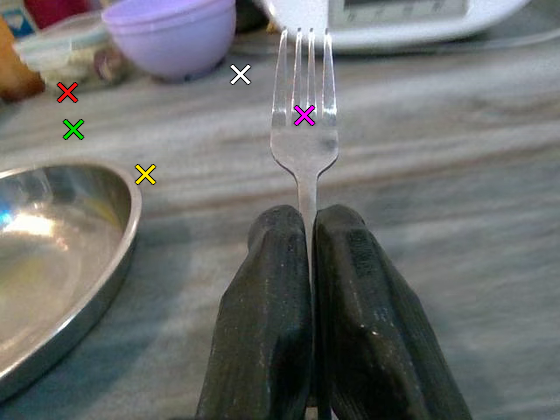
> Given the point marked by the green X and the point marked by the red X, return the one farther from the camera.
the point marked by the red X
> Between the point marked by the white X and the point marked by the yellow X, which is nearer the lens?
the point marked by the yellow X
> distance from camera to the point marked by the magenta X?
0.134 meters
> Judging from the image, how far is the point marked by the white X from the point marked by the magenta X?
0.263 meters
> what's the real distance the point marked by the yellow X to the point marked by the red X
0.269 meters
